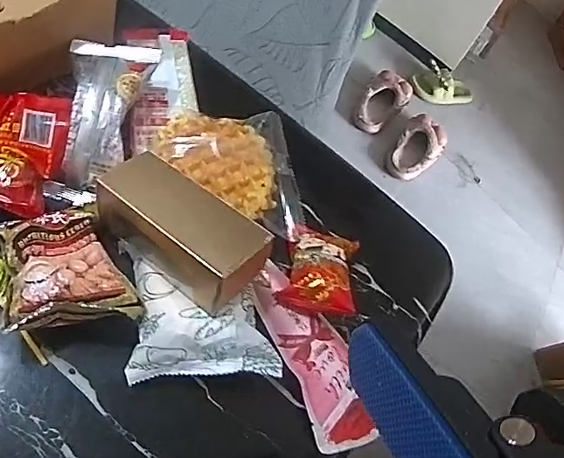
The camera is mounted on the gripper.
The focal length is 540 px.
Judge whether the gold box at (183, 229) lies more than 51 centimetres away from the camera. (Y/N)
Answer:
N
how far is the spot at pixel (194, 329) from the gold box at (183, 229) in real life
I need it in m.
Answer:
About 0.057 metres.
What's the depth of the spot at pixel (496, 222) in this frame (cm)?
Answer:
About 153.6 centimetres.
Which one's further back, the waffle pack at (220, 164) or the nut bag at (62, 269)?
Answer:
The waffle pack is the farther one.
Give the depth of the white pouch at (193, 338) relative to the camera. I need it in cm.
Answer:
The depth is 29.2 centimetres.
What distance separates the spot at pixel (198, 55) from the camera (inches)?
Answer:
Roughly 17.5 inches.
